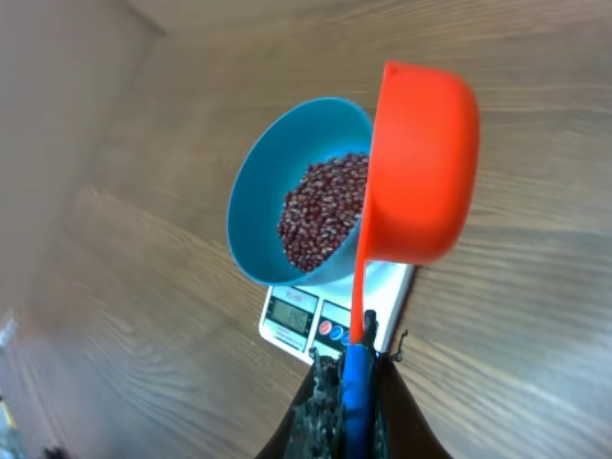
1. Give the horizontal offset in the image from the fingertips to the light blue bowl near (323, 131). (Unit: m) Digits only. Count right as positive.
-0.044
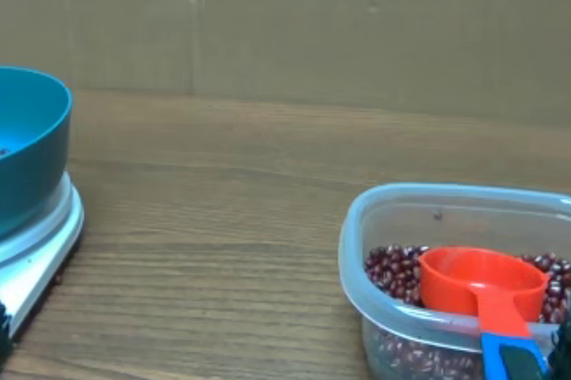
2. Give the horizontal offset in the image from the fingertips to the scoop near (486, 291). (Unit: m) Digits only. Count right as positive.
0.095
